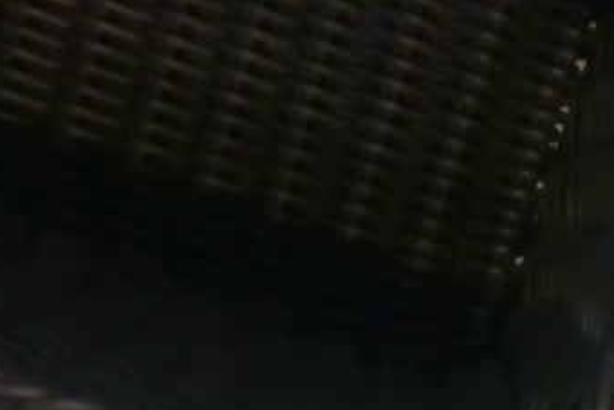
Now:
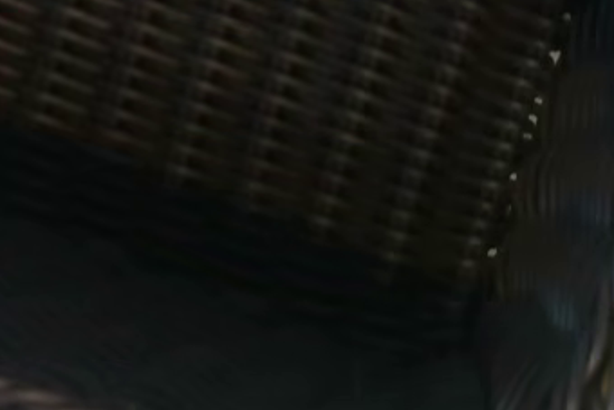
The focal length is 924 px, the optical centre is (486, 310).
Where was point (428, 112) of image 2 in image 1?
[455, 122]
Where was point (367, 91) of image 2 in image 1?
[395, 101]
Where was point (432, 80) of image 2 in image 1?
[459, 90]
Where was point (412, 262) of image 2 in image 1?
[440, 271]
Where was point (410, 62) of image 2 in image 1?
[437, 72]
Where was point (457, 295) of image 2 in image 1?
[485, 303]
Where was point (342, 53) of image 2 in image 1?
[370, 64]
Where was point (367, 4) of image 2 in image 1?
[394, 15]
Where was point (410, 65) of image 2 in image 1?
[437, 76]
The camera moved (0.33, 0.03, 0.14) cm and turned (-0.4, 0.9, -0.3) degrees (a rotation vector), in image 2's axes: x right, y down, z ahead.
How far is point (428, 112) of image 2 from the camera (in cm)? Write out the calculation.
Same point in image 1: (455, 122)
Lens distortion: small
Corrected for the turn = (455, 122) rotated by (0.4, -0.9, 0.3) degrees = (441, 115)
Disparity in x = 441 - 428 = 13 px
Pixels from centre = 441 - 486 = -45 px
Depth = (focal length * move right - pixels from centre * move ahead) / disparity = (924 * 0.33 - (-45) * 0.14) / 13 = (304.92 - (-6.3)) / 13 = 311.22 / 13 = 23.9 cm
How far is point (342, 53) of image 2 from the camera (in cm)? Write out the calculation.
Same point in image 1: (370, 64)
Lens distortion: small
Corrected for the turn = (370, 64) rotated by (0.4, -0.9, 0.3) degrees = (356, 56)
Disparity in x = 356 - 342 = 14 px
Pixels from centre = 356 - 486 = -130 px
Depth = (focal length * move right - pixels from centre * move ahead) / disparity = (924 * 0.33 - (-130) * 0.14) / 14 = (304.92 - (-18.2)) / 14 = 323.12 / 14 = 23.1 cm
